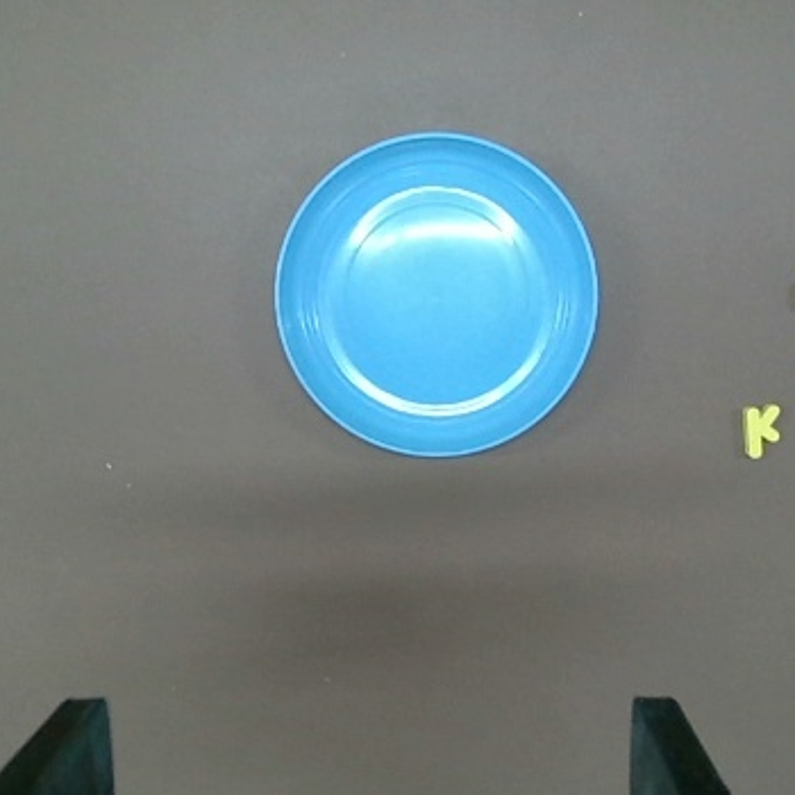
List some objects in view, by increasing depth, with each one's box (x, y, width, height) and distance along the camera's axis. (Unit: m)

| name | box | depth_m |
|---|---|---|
| blue plate | [275, 132, 322, 325] | 0.557 |
| yellow letter | [743, 404, 38, 55] | 0.573 |

